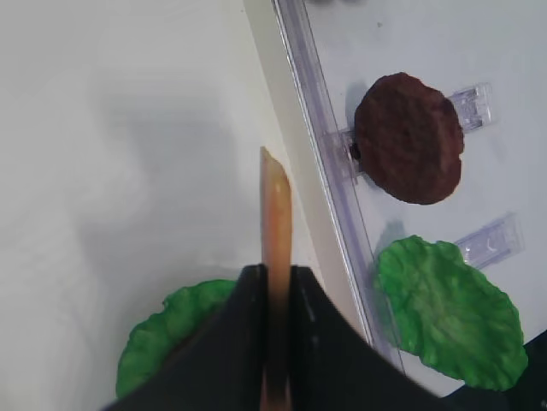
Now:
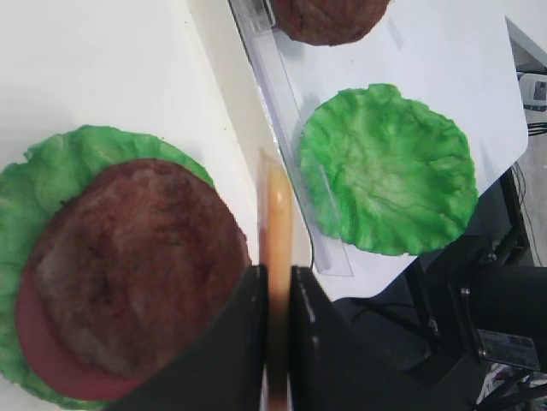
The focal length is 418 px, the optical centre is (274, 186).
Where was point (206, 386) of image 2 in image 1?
on the gripper
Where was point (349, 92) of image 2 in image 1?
[420, 241]
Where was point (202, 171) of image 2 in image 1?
hidden
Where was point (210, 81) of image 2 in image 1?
[300, 222]
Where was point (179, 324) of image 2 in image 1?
out of view
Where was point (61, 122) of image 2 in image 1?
[190, 265]
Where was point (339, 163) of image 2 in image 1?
[410, 290]
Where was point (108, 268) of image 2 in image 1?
hidden
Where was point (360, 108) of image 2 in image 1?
[429, 255]
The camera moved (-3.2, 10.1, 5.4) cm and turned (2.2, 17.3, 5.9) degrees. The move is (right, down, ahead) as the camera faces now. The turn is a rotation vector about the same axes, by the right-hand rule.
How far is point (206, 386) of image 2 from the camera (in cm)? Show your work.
Match in image 1: it moves with the camera, so can't triangulate
Depth ≈ 6.4 cm
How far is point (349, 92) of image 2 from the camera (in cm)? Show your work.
Match in image 1: (420, 241)
Lens distortion: small
Corrected for the turn = (420, 241) rotated by (-2.2, -17.3, -5.9) degrees = (294, 246)
Parallax in y = 246 - 92 = 154 px
Pixels from centre = 246 - 186 = 60 px
Depth = (focal length × move down - pixels from centre × move ahead) / parallax = (418 × 10.1 - 60 × 5.4) / 154 = (4221.8 - 324) / 154 = 3897.8 / 154 = 25.3 cm
